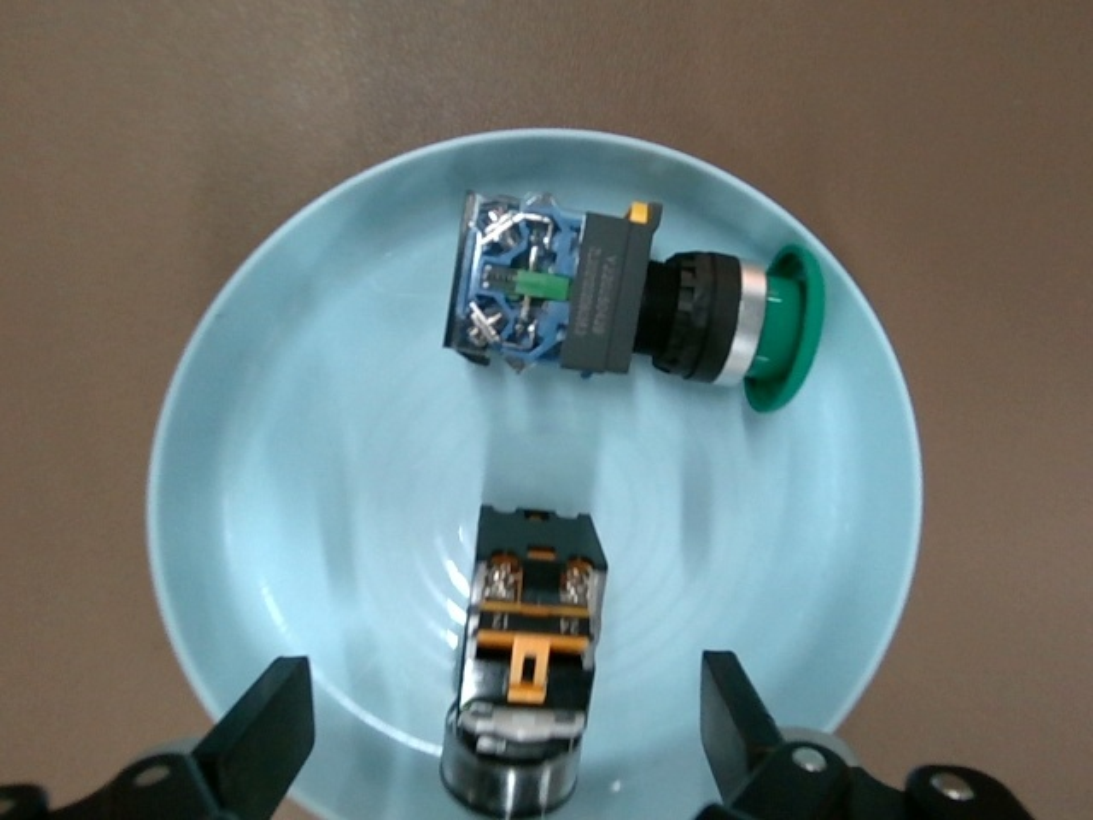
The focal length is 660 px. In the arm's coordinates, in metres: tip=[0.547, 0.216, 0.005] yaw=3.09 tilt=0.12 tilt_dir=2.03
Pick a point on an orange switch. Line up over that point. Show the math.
Orange switch: at (531, 658)
Going straight down, the gripper lands at: (510, 667)
Error right in the picture ≈ 0.005 m
Error up in the picture ≈ 0.013 m
Picture right, in the arm's axes = (cos(yaw), sin(yaw)) = (cos(3.09), sin(3.09)) = (-0.999, 0.052)
Picture up, in the arm's axes = (-sin(yaw), cos(yaw)) = (-0.052, -0.999)
Move = error right · picture right + error up · picture up = 0.005 · (-0.999, 0.052) + 0.013 · (-0.052, -0.999) = (-0.006, -0.013) m
New position = tip + move = (0.547, 0.216) + (-0.006, -0.013) = (0.541, 0.203) m
Distance to move = √((-0.006)² + (-0.013)²) = 0.014 m
Lined up before moving (within 0.02 m)? 0.014 < 0.02, so yes
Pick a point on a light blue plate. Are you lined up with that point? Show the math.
Light blue plate: at (255, 513)
Going straight down, the gripper lands at: (510, 667)
Error right in the picture ≈ -0.064 m
Error up in the picture ≈ 0.038 m
Picture right, in the arm's axes = (cos(yaw), sin(yaw)) = (cos(3.09), sin(3.09)) = (-0.999, 0.052)
Picture up, in the arm's axes = (-sin(yaw), cos(yaw)) = (-0.052, -0.999)
Move = error right · picture right + error up · picture up = -0.064 · (-0.999, 0.052) + 0.038 · (-0.052, -0.999) = (0.062, -0.041) m
New position = tip + move = (0.547, 0.216) + (0.062, -0.041) = (0.609, 0.175) m
Distance to move = √(0.062² + (-0.041)²) = 0.074 m
Lined up (within 0.02 m)? 0.074 ≥ 0.02, so no
